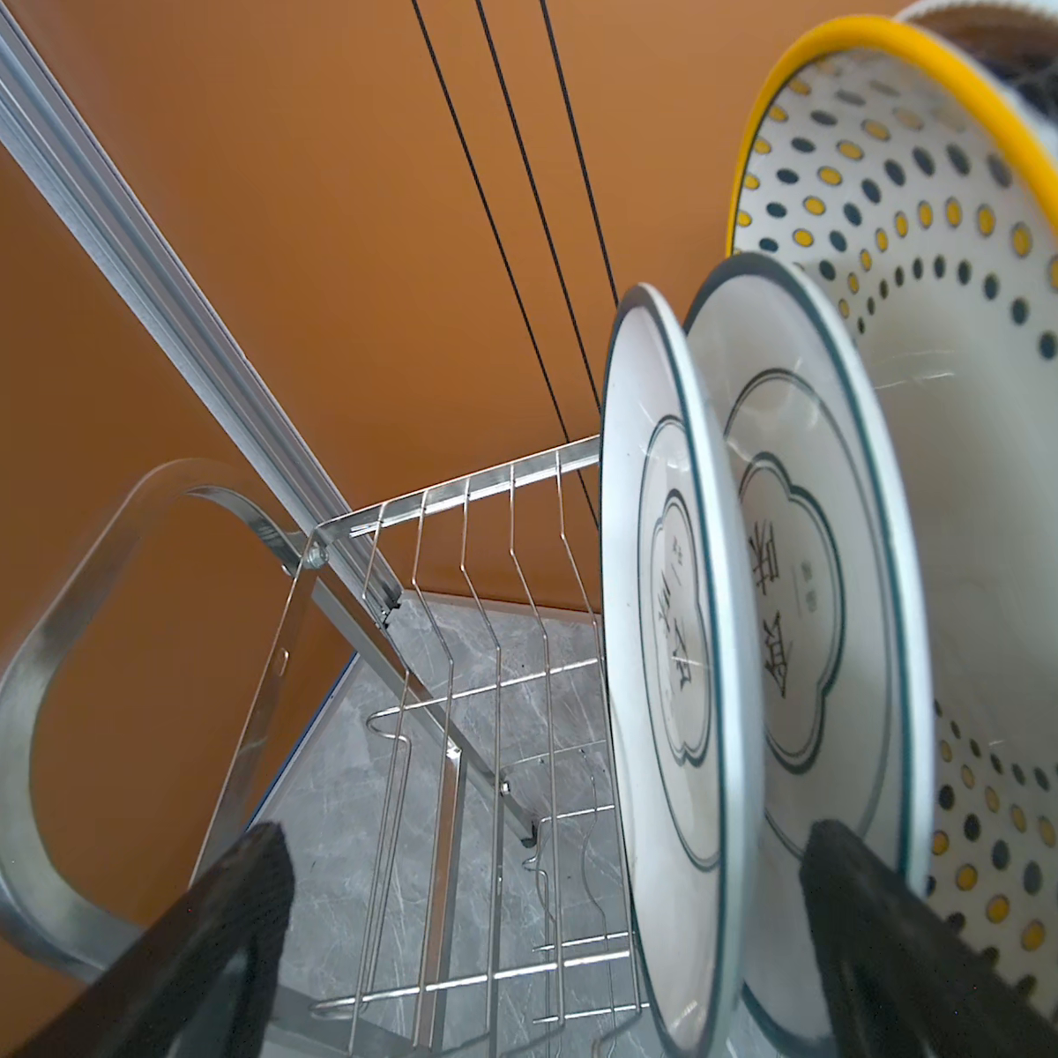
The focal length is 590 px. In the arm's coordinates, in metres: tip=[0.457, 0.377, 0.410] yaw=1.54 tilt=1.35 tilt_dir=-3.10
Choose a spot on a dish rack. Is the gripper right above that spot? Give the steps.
Dish rack: at (19, 883)
Going straight down, the gripper lands at: (658, 998)
Offset right in the image ~ -0.140 m
Offset up in the image ~ 0.018 m
Image right, in the arm's axes = (cos(yaw), sin(yaw)) = (cos(1.54), sin(1.54)) = (0.031, 1.000)
Image up, in the arm's axes = (-sin(yaw), cos(yaw)) = (-1.000, 0.031)
Move = offset right * image right + offset up * image up = -0.140 * (0.031, 1.000) + 0.018 * (-1.000, 0.031) = (-0.022, -0.139) m
Target = tip + move = (0.457, 0.377) + (-0.022, -0.139) = (0.435, 0.238) m
Length of the move = sqrt((-0.022)**2 + (-0.139)**2) = 0.141 m
Lined up (within 0.02 m)? 0.141 >= 0.02, so no
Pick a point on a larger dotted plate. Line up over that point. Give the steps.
Larger dotted plate: at (889, 222)
Going straight down, the gripper lands at: (658, 998)
Offset right in the image ~ 0.097 m
Offset up in the image ~ 0.111 m
Image right, in the arm's axes = (cos(yaw), sin(yaw)) = (cos(1.54), sin(1.54)) = (0.031, 1.000)
Image up, in the arm's axes = (-sin(yaw), cos(yaw)) = (-1.000, 0.031)
Move = offset right * image right + offset up * image up = 0.097 * (0.031, 1.000) + 0.111 * (-1.000, 0.031) = (-0.108, 0.100) m
Target = tip + move = (0.457, 0.377) + (-0.108, 0.100) = (0.349, 0.477) m
Length of the move = sqrt((-0.108)**2 + 0.100**2) = 0.147 m
Already lined up (within 0.02 m)? 0.147 >= 0.02, so no
